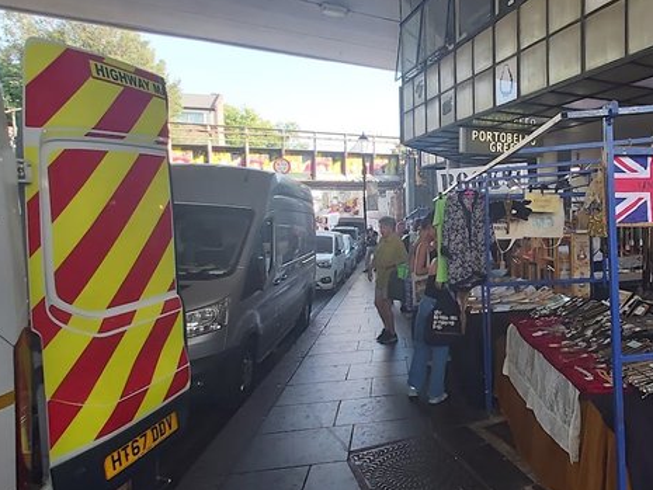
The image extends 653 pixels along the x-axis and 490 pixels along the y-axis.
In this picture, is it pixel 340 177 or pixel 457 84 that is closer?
pixel 457 84

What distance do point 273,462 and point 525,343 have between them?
229 cm

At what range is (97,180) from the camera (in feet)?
7.93

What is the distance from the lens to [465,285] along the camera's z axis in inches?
188

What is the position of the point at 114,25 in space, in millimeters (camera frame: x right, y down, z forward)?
(-7333, -7574, 16656)

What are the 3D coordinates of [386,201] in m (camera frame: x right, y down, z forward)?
(4.36, -3.18, 36.36)

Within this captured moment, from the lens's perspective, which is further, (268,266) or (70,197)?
(268,266)

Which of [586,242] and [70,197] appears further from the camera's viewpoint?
[586,242]

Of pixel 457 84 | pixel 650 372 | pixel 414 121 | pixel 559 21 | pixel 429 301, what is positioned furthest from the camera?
pixel 414 121

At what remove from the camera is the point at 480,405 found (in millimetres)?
5072

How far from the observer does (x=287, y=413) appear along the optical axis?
5.21 meters

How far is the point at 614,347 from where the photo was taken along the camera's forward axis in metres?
2.58

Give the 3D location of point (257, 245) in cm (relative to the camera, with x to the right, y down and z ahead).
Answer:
(-79, 0, 565)

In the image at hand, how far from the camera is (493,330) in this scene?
16.9 ft

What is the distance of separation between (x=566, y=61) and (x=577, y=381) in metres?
6.92

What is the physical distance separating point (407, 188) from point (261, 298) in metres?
21.0

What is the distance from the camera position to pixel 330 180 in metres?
33.4

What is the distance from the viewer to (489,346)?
16.4 ft

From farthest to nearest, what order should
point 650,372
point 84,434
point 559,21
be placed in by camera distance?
point 559,21 > point 650,372 > point 84,434

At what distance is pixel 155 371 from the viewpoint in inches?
107

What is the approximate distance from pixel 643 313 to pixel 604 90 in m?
6.12

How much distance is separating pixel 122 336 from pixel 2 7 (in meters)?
17.3

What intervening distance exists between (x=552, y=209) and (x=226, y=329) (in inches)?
132
